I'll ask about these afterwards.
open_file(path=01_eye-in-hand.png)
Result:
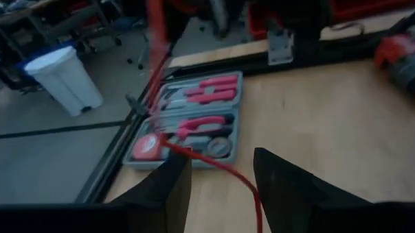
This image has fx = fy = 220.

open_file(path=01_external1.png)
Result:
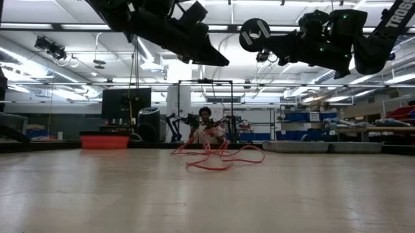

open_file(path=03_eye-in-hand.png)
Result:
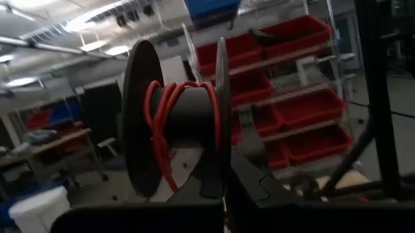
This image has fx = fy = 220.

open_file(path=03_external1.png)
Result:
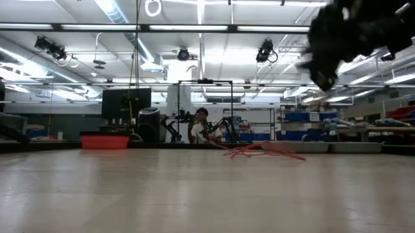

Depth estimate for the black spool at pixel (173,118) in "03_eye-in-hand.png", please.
The camera is separated from the black spool at pixel (173,118) in "03_eye-in-hand.png" by 10.6 cm.
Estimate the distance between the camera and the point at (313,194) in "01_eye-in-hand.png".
Relative to the camera, the point at (313,194) in "01_eye-in-hand.png" sits at a depth of 6.2 cm.
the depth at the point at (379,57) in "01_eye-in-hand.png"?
In camera coordinates, the point at (379,57) in "01_eye-in-hand.png" has a depth of 39.3 cm.
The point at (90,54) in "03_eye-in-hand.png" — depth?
The point at (90,54) in "03_eye-in-hand.png" lies at roughly 469.9 cm from the camera.
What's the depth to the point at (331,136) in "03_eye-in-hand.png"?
In camera coordinates, the point at (331,136) in "03_eye-in-hand.png" has a depth of 210.2 cm.
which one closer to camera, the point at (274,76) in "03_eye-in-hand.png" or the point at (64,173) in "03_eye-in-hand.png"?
Of the point at (274,76) in "03_eye-in-hand.png" and the point at (64,173) in "03_eye-in-hand.png", nearest the camera position is the point at (274,76) in "03_eye-in-hand.png".
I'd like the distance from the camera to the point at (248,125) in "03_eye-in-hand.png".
The estimated depth of the point at (248,125) in "03_eye-in-hand.png" from the camera is 72.4 cm.
